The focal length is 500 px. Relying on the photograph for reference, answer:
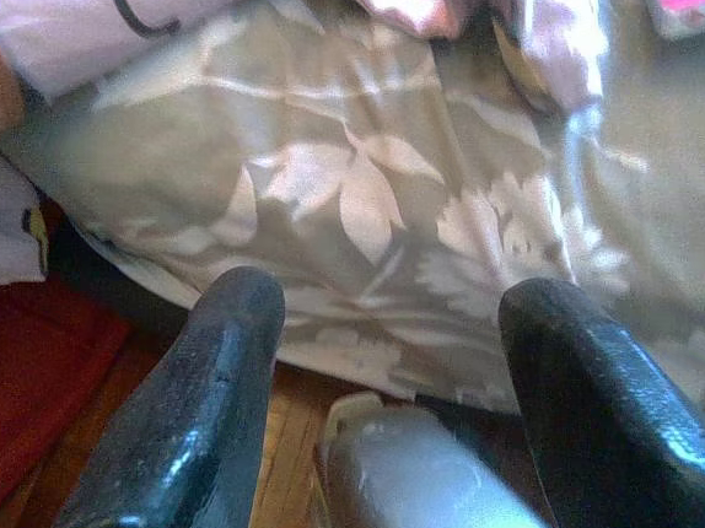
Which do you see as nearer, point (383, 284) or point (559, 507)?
point (559, 507)

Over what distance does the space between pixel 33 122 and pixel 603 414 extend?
0.25 m

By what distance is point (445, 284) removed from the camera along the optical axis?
0.24m

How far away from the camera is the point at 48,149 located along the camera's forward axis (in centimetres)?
22.8

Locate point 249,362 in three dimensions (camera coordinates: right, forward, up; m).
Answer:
(-0.015, 0.069, -0.014)

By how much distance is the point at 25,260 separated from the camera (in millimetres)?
306

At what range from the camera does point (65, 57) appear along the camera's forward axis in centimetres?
20.2

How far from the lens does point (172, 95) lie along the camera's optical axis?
8.43 inches

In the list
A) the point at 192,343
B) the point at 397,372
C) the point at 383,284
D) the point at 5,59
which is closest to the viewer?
the point at 192,343

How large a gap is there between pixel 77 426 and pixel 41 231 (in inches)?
13.99

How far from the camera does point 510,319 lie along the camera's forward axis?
98 mm

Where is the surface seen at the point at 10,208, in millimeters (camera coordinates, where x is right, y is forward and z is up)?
(-197, 283, 32)

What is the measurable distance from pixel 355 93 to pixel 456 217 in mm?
68

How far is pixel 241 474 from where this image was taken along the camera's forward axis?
66mm

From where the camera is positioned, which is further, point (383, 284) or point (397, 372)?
point (397, 372)

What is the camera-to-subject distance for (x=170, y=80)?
21.3 centimetres

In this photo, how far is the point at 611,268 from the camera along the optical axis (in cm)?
21.3

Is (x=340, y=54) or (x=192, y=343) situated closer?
(x=192, y=343)

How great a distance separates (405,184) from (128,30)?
131 mm

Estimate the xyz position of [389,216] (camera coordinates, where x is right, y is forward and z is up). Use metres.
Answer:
(0.016, 0.219, 0.021)

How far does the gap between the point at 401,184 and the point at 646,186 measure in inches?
4.03

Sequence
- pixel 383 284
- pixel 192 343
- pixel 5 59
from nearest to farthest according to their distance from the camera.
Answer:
1. pixel 192 343
2. pixel 5 59
3. pixel 383 284

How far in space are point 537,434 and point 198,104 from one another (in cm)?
19.1
